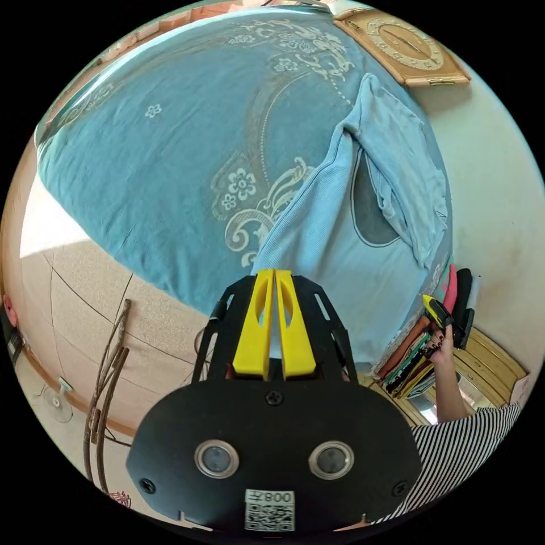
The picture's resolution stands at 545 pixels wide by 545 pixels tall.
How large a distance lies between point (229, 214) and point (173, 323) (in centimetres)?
133.4

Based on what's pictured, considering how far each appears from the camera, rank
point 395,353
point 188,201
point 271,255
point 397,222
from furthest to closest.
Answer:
point 395,353, point 397,222, point 271,255, point 188,201

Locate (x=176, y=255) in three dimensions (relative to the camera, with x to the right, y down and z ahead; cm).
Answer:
(-20.0, -4.1, 28.2)

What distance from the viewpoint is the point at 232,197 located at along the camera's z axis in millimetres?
280

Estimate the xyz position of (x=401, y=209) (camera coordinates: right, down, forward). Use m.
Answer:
(0.444, -0.233, 0.425)

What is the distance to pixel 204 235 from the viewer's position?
0.288m

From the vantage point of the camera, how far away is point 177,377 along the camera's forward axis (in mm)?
1443

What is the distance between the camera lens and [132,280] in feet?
3.179

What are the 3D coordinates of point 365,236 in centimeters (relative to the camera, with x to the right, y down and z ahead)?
(27.8, -12.2, 43.5)

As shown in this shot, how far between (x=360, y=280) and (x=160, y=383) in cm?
236.8

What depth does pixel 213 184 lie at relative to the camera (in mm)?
257

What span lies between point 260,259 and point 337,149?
318mm

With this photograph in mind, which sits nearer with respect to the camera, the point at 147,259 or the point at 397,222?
the point at 147,259

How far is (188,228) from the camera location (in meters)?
0.271

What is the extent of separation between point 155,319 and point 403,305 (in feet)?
6.142

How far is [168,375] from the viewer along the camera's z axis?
1.395m

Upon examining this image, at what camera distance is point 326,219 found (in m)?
0.342

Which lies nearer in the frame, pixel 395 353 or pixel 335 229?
pixel 335 229

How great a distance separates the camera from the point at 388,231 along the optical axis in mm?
469

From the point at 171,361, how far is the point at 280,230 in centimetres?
181.7

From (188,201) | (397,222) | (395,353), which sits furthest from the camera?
(395,353)

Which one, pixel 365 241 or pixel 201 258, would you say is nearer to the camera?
pixel 201 258

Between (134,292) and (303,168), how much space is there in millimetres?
1462
